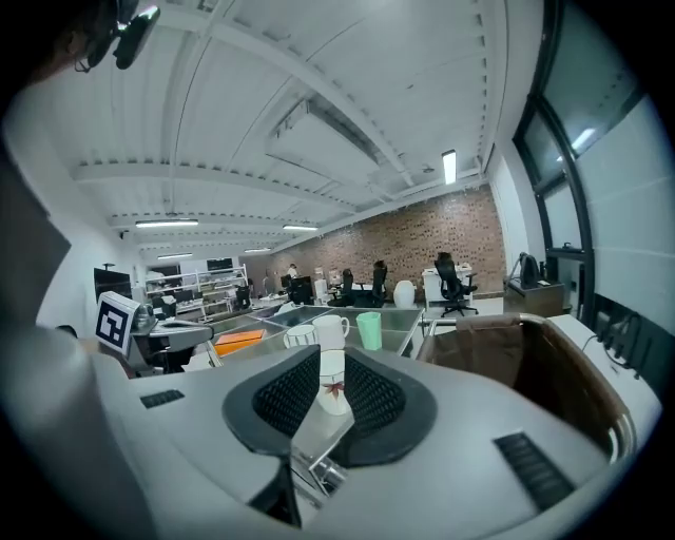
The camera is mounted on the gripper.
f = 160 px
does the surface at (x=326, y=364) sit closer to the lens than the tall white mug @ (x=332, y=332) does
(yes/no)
yes

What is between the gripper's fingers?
A white cup with a reddish star-like motif

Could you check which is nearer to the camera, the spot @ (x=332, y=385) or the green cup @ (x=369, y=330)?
the spot @ (x=332, y=385)

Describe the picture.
A fisheye view from a gripper shows white cups and a green cup on a table in a large office with desks, black chairs and a brick wall.

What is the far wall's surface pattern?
Brick

